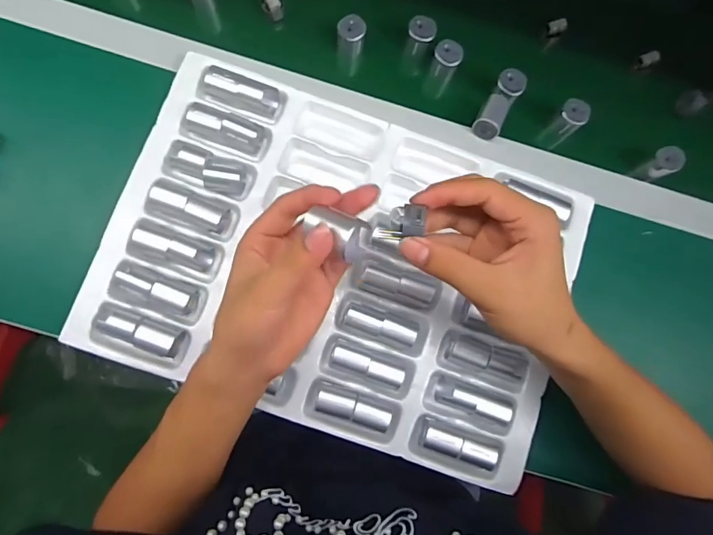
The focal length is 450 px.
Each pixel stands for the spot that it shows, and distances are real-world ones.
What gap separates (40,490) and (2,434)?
0.17 metres

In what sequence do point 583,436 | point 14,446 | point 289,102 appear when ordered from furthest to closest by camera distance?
1. point 14,446
2. point 289,102
3. point 583,436

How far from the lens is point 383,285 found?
0.44 metres

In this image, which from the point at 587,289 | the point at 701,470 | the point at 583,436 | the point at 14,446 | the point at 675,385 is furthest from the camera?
the point at 14,446

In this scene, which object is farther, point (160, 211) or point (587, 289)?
point (587, 289)

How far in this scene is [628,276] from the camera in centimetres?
56.6

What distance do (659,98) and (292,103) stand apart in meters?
0.41

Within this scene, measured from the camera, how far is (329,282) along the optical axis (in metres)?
0.34

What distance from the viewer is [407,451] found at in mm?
436

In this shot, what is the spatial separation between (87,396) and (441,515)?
3.305ft

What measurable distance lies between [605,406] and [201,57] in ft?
1.62

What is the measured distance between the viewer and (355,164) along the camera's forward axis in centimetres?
47.5

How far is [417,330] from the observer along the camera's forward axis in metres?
0.45

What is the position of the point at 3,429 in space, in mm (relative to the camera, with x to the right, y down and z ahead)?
(-797, 366, 1025)

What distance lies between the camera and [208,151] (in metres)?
0.45

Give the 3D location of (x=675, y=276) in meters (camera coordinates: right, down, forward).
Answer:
(0.371, 0.011, 0.529)

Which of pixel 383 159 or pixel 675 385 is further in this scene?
pixel 675 385

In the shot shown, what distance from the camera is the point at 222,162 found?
0.46m

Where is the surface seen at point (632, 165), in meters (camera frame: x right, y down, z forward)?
(0.321, -0.118, 0.528)

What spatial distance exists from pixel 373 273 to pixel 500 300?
0.17 metres

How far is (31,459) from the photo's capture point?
1068mm

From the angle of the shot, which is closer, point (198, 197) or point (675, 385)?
point (198, 197)

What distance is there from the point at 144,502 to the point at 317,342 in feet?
0.63
